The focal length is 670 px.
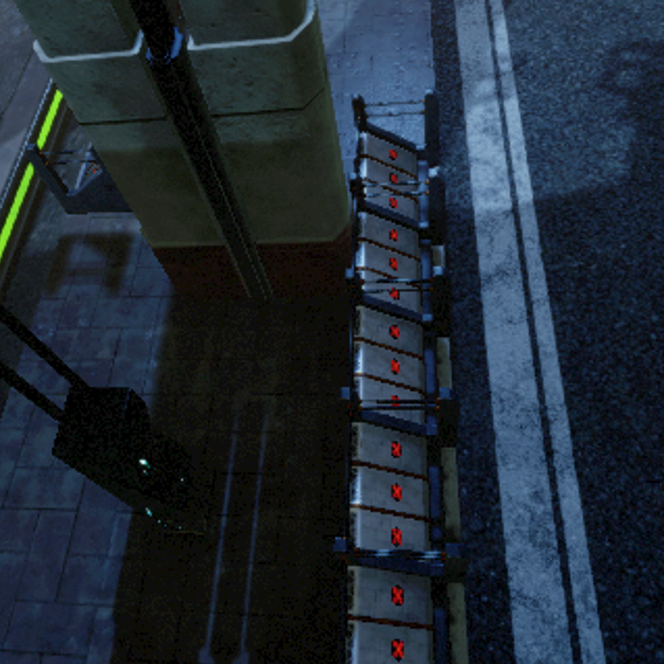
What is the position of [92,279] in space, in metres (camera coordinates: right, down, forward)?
(-3.03, -0.69, 8.25)

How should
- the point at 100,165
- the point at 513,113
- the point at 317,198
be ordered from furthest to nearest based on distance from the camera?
the point at 513,113, the point at 100,165, the point at 317,198

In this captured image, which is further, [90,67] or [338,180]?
[338,180]

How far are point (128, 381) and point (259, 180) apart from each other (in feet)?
10.0

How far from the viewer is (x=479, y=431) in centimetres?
683

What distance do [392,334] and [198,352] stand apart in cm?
228

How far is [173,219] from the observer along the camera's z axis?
21.1 ft

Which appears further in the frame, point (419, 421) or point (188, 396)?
point (188, 396)

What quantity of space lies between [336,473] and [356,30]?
6.77 m

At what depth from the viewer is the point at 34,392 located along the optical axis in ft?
12.4

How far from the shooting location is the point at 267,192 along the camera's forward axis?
5992mm

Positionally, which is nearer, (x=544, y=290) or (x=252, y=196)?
(x=252, y=196)

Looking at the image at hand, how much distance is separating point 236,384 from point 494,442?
2.75 m

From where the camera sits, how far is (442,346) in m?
7.25

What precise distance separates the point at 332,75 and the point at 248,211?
4.19 meters

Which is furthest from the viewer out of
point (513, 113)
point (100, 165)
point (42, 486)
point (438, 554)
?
point (513, 113)

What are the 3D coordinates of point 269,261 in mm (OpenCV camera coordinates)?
(-670, -782, 6977)

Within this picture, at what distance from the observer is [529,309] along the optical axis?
7367 millimetres

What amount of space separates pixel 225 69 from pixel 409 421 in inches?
141

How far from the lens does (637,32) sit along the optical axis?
9.07m

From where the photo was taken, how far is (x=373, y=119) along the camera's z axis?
351 inches

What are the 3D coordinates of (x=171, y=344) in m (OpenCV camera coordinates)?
(-1.86, 0.10, 7.70)

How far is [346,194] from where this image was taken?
6668 millimetres
